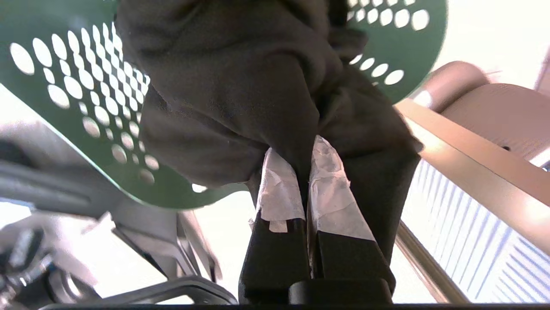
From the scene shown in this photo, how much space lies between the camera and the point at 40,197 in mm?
413

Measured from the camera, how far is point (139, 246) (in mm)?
476

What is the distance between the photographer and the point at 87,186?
1.571 feet

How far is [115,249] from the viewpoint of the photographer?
454mm

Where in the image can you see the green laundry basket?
[77, 112]

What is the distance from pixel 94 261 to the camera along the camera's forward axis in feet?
1.474

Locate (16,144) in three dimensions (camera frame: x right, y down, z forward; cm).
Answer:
(-48.0, -2.0, 51.8)

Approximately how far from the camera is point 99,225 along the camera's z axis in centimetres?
43.5

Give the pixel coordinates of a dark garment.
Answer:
(232, 86)

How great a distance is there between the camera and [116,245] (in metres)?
0.452

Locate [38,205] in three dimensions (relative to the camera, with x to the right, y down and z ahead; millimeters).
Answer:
(-342, 71, 404)

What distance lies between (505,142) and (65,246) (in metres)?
0.722
